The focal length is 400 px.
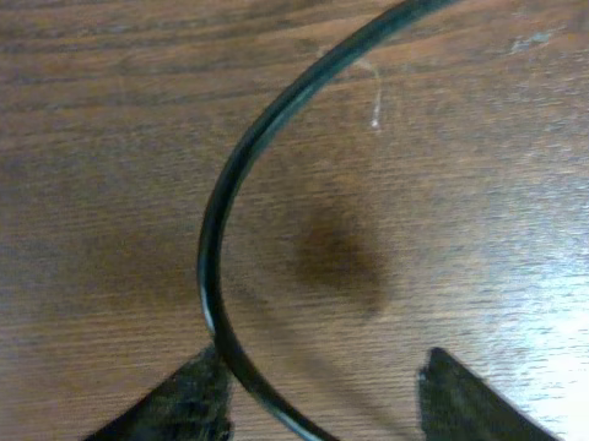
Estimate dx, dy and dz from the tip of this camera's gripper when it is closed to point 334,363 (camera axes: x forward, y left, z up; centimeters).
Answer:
(2.7, -0.4, -0.9)

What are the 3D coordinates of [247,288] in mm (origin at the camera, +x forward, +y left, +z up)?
(120, 14, -20)

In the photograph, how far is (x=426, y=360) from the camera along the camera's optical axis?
0.116 m

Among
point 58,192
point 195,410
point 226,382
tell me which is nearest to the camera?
point 195,410

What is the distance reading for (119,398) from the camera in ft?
0.460

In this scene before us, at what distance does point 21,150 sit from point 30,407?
9.1 centimetres

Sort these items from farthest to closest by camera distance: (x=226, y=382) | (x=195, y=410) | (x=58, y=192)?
(x=58, y=192) > (x=226, y=382) > (x=195, y=410)

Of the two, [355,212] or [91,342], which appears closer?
[355,212]

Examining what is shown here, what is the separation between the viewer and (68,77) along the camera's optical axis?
0.112 meters

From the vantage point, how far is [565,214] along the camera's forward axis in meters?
0.098

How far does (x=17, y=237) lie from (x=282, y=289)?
0.083m

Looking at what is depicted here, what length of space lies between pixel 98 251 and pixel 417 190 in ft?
0.315

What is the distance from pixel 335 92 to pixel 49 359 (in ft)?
0.420

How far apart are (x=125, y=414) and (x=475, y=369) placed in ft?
0.314

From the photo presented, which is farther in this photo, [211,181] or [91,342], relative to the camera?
[91,342]

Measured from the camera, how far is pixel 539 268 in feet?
0.339

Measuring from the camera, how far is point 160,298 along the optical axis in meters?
0.127

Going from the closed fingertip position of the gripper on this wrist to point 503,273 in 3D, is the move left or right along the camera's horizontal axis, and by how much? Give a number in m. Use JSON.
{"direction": "right", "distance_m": 0.050}

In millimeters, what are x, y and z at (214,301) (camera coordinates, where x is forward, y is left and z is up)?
(110, 21, -22)

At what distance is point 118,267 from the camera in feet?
0.414

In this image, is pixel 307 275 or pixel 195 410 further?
pixel 307 275

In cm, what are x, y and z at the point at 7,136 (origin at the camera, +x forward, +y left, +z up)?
(12.0, 8.1, 2.4)

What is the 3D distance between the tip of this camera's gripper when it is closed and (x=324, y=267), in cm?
2.9

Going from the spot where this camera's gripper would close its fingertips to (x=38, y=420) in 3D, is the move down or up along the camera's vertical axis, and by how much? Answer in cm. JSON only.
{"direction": "down", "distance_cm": 3.7}

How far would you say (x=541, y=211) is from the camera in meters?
0.099

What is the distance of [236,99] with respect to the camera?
106mm
